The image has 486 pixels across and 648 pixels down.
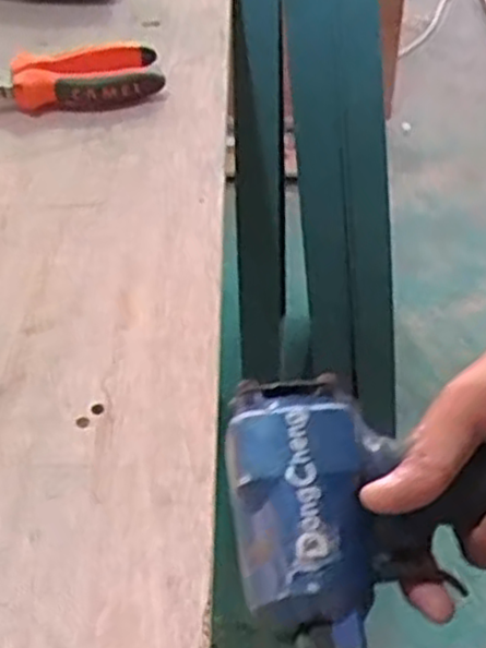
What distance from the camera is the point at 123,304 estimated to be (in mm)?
514

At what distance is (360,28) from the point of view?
92.3 cm

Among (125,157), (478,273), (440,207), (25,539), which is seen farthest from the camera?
(440,207)

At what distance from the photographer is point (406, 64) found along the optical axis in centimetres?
227.2

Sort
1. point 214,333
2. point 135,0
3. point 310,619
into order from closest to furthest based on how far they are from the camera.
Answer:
point 310,619 → point 214,333 → point 135,0

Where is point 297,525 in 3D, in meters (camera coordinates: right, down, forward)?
(0.022, 0.080, 0.314)

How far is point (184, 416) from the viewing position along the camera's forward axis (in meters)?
0.45

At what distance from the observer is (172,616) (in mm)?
365

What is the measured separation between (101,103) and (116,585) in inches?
16.15

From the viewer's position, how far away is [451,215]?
1948mm

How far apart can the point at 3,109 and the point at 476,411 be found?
0.48 m

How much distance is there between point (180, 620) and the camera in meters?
0.36

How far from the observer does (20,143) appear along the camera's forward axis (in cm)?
63.6

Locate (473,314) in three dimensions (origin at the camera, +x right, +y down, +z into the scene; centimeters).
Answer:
(44.6, -1.6, 156.1)

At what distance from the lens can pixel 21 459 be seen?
0.43 metres

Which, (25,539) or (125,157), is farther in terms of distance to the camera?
(125,157)

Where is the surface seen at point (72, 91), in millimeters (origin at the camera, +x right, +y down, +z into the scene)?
(-132, -179, 649)

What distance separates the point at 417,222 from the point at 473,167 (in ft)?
1.19

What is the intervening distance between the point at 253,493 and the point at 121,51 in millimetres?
473

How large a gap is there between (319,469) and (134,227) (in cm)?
29.2

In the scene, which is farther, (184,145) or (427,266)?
(427,266)

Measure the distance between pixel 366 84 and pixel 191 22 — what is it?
0.26m

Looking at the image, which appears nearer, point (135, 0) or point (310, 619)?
point (310, 619)
